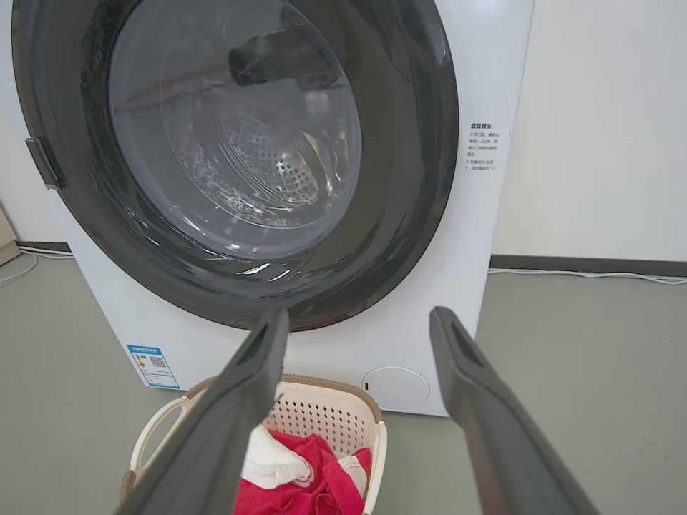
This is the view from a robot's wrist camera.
[INFO] the basket at pixel (325, 410) or pixel (372, 489) farther away: the basket at pixel (325, 410)
[INFO] closer to camera (pixel (62, 146) vs pixel (527, 159)): pixel (62, 146)
[INFO] camera-to-pixel (398, 435) distance: 591 millimeters
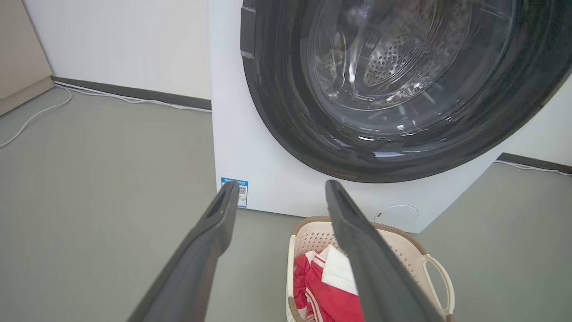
[INFO] the washing machine at pixel (233, 134) or pixel (79, 83) farther away: pixel (79, 83)
[INFO] closer to camera (pixel (251, 104) vs pixel (54, 229)): pixel (251, 104)
[INFO] camera-to-pixel (448, 254) distance: 699 millimeters
